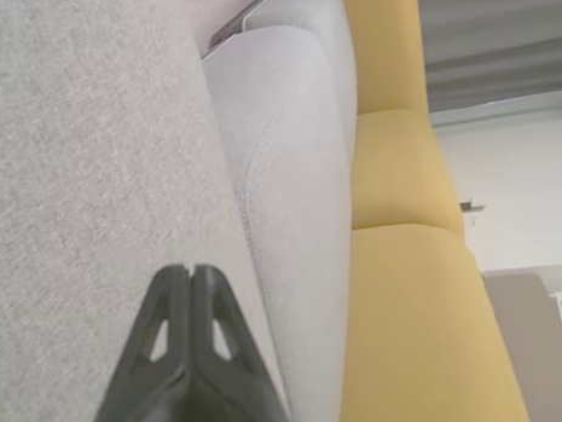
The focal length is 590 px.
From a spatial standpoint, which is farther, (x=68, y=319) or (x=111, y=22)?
(x=111, y=22)

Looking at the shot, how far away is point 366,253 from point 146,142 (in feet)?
4.645

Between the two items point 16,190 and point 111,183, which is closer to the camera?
point 16,190

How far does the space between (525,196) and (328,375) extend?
188.5 centimetres

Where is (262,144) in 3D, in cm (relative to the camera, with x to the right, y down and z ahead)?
(-2.5, -8.5, 76.6)

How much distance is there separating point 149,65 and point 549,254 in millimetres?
2036

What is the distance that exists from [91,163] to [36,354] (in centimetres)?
8.1

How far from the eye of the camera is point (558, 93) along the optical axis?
3.631 m

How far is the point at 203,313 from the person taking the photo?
87 mm

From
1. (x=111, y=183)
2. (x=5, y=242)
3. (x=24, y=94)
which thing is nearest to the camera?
(x=5, y=242)

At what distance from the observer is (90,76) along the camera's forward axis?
236 mm

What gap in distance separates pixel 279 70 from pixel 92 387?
3.162 ft

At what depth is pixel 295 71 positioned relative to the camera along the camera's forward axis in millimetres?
1182

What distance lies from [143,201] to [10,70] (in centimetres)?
9.7

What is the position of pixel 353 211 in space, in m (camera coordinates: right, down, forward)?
(0.219, 0.001, 1.904)

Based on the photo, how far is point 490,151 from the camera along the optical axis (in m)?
3.041

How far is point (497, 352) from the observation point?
126.8cm

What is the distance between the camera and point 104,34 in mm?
257

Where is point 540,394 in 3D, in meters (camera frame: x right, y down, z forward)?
(0.625, 0.449, 1.521)

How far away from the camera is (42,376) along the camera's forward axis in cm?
17.9

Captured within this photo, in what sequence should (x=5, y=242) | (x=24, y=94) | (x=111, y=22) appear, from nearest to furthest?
(x=5, y=242), (x=24, y=94), (x=111, y=22)

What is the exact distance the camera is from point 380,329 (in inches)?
51.86

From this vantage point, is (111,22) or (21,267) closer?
(21,267)
